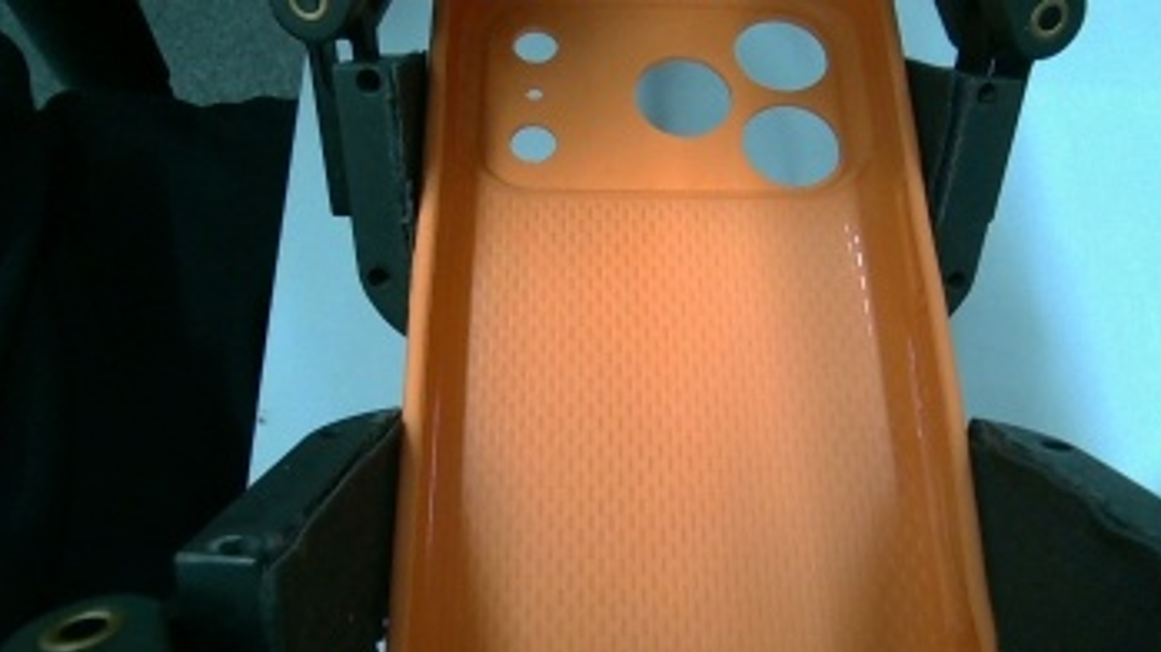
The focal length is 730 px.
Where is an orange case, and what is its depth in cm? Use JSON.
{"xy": [693, 610], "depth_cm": 8.7}
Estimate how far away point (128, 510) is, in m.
0.238
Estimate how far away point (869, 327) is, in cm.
10.0
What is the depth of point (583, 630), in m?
0.086
